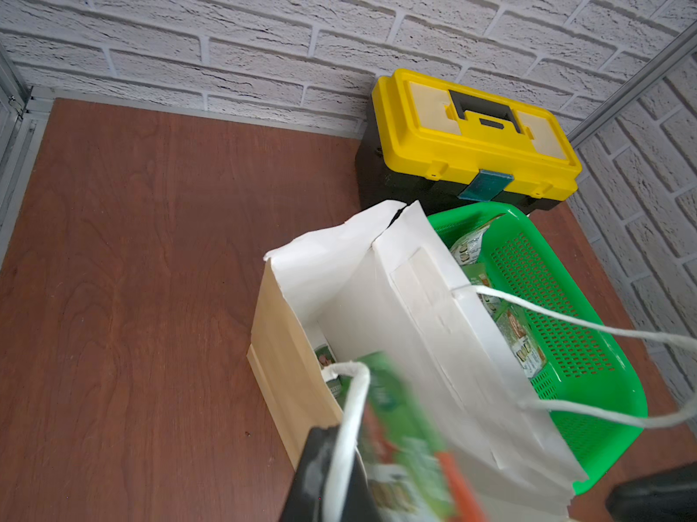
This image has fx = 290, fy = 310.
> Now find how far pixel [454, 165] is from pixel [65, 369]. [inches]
22.0
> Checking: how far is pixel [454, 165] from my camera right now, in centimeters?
45.2
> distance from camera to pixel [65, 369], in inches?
12.3
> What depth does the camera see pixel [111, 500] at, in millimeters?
281
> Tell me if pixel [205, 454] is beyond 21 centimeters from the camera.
yes
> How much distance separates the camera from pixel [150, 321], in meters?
0.361
